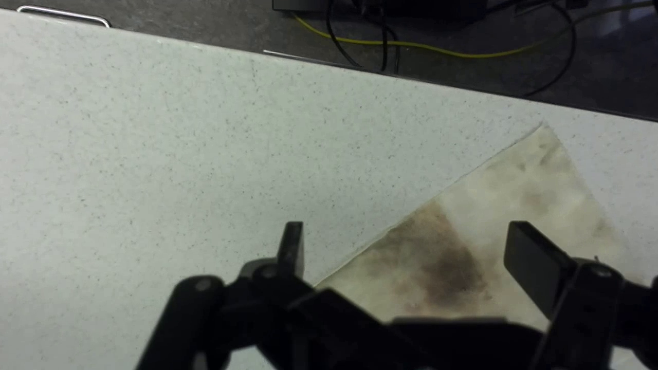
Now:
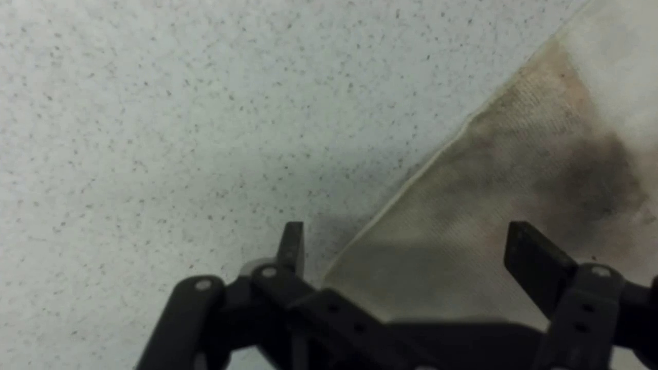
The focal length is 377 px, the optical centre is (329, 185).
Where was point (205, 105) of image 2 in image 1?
[263, 204]
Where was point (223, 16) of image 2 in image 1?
[278, 169]
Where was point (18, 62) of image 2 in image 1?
[190, 176]
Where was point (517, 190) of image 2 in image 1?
[413, 268]
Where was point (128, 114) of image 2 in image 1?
[229, 203]
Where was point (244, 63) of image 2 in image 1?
[284, 189]
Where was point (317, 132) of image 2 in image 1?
[312, 223]
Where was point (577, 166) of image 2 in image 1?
[445, 261]
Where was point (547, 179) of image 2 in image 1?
[429, 265]
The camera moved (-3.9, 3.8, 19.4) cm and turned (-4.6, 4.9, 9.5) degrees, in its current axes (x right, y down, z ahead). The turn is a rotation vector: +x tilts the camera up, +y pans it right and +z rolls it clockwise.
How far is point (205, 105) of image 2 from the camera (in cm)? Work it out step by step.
Same point in image 1: (263, 204)
Lens distortion: small
With the camera's turn undone = (263, 204) rotated by (4.6, -4.9, -9.5) degrees = (231, 187)
Disparity in y = 187 - 105 = 82 px
Pixels from centre = 187 - 185 = 2 px
Depth = (focal length * move down - pixels from centre * move ahead) / disparity = (377 * 3.8 - 2 * 19.4) / 82 = (1432.6 - 38.8) / 82 = 1393.8 / 82 = 17.0 cm
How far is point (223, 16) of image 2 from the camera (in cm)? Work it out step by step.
Same point in image 1: (278, 169)
Lens distortion: small
With the camera's turn undone = (278, 169) rotated by (4.6, -4.9, -9.5) degrees = (240, 150)
Disparity in y = 150 - 16 = 134 px
Pixels from centre = 150 - 185 = -35 px
Depth = (focal length * move down - pixels from centre * move ahead) / disparity = (377 * 3.8 - (-35) * 19.4) / 134 = (1432.6 - (-679)) / 134 = 2111.6 / 134 = 15.8 cm
